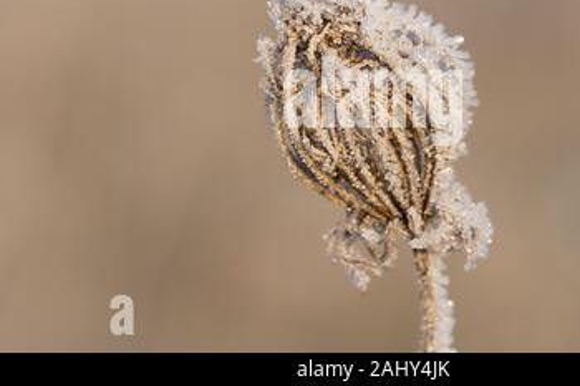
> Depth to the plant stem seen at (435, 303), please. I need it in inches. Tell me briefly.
Depth: 9 inches.
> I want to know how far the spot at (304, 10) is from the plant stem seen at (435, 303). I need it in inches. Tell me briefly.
About 2 inches, straight-line.
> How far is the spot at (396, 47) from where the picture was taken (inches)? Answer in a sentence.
The spot at (396, 47) sits about 9 inches away.
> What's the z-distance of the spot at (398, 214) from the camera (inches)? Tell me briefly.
Roughly 9 inches from the viewpoint.
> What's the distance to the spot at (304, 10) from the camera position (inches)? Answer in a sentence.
I'd estimate 9 inches.
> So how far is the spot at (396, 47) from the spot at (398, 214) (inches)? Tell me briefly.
Just about 1 inch.
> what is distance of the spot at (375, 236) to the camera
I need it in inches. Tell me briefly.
Somewhere near 9 inches.
